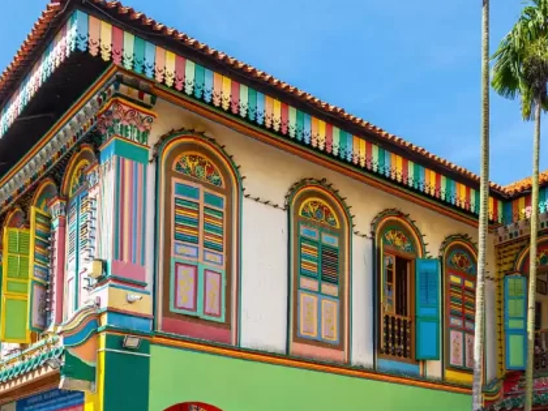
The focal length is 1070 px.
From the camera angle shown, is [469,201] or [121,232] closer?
[121,232]

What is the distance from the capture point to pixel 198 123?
15833 millimetres

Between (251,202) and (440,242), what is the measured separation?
4711 mm

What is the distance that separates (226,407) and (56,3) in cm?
607

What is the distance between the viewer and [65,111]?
16.5 m

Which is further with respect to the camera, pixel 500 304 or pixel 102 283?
pixel 500 304

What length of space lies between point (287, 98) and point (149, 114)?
2.25m

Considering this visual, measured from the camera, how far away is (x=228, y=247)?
52.5 feet

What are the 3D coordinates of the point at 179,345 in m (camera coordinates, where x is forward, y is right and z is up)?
(14.93, -1.29, -1.92)

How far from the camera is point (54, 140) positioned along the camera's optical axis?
16826 mm

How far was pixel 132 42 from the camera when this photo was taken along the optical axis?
46.3ft

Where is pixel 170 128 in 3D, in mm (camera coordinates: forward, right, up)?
(15438, -1472, 1103)

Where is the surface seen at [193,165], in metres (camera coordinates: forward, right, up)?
(15.72, -1.16, 0.59)

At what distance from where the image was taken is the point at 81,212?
16.3 meters

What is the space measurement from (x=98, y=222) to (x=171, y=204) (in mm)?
1056

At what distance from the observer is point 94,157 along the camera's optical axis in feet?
51.4

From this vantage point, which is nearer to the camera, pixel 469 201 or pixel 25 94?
pixel 25 94

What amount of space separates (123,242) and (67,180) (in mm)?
2858

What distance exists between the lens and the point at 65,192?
1698 cm

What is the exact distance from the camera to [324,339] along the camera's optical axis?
17176mm

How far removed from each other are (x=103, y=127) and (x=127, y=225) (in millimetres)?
1468
